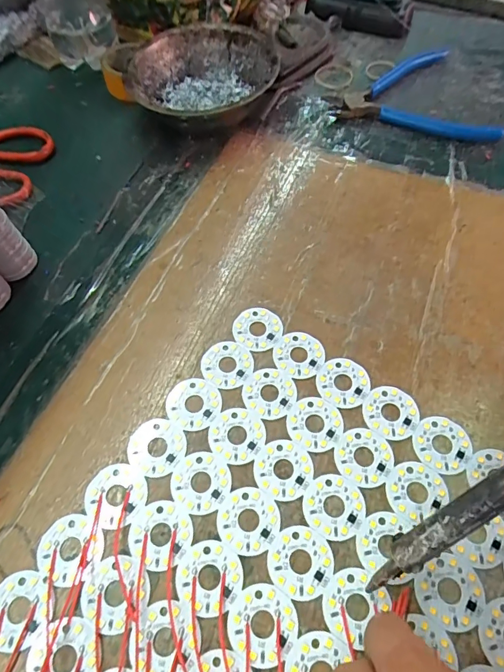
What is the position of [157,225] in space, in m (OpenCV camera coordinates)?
(-0.071, -0.082, 0.320)

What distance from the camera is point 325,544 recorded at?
20.7 centimetres

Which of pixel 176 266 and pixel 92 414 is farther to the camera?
pixel 176 266

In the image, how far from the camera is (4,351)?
0.870ft

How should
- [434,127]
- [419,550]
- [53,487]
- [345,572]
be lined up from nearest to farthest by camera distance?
[419,550] → [345,572] → [53,487] → [434,127]

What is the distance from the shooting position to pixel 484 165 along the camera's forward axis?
1.150 ft

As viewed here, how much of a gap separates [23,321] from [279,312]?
0.17m

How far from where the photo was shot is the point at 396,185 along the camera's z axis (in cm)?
33.6

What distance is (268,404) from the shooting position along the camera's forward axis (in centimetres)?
24.3

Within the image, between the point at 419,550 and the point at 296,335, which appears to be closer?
the point at 419,550

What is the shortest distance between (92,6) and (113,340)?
358 mm

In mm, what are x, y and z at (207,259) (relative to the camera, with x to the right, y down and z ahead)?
(-30, -53, 296)

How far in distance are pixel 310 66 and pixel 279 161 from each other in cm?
13.3

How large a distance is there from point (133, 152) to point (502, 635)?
396 mm

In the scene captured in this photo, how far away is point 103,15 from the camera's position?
1.363 feet

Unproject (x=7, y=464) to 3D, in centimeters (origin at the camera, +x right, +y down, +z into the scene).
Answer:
(-13.1, 6.9, 23.0)

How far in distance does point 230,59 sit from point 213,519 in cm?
39.1

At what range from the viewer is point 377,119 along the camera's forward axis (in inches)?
14.83

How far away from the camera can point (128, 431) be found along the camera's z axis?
23.7 centimetres

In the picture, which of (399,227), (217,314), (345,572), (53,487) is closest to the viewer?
(345,572)

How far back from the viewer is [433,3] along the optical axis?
487 mm

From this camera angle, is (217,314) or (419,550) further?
(217,314)

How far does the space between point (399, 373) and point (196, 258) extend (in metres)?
0.15
